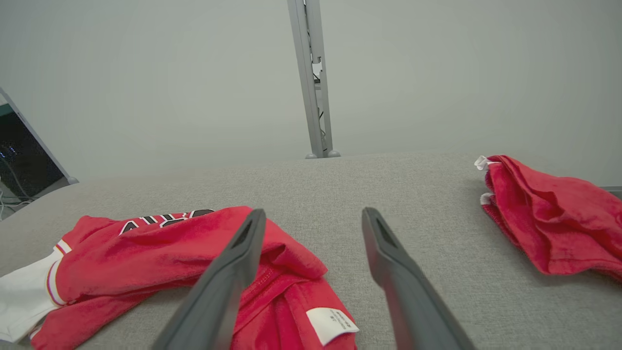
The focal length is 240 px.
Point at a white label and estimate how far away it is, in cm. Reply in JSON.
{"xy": [332, 324], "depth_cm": 16.4}
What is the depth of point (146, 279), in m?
0.202
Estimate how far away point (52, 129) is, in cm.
79.6
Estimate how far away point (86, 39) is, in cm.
62.2
